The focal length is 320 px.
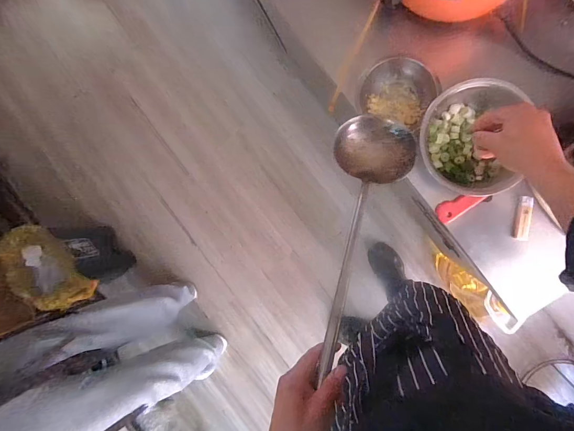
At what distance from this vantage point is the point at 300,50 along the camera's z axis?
1331mm

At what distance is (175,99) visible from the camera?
5.220ft

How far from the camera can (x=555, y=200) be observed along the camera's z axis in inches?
14.68

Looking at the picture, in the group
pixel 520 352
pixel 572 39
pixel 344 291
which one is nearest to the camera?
pixel 344 291

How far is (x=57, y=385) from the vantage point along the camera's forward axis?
2.854 feet

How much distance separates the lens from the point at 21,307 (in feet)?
4.422

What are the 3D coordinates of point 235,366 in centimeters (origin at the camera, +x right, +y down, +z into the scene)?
(-24.7, 74.5, 164.0)

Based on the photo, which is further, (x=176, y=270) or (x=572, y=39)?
(x=176, y=270)

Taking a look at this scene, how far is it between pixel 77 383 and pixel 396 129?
3.271 feet

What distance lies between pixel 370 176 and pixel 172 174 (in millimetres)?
1290

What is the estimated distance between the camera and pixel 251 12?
1.309 metres

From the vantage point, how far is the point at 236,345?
1.623 metres

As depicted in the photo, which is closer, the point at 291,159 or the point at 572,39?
the point at 572,39

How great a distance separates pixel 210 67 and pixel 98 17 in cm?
59.9

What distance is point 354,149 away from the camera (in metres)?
0.527

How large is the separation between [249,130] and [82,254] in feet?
2.923

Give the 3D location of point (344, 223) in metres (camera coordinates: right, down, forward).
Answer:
(0.265, 0.035, 1.436)

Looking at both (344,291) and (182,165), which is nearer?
(344,291)

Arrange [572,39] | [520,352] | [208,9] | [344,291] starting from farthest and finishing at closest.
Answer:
[208,9]
[520,352]
[572,39]
[344,291]

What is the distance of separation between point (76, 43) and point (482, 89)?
192.7 cm

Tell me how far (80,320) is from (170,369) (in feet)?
1.206

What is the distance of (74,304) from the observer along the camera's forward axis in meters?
1.463

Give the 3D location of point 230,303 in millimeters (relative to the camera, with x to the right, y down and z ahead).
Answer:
(-262, 425, 1597)
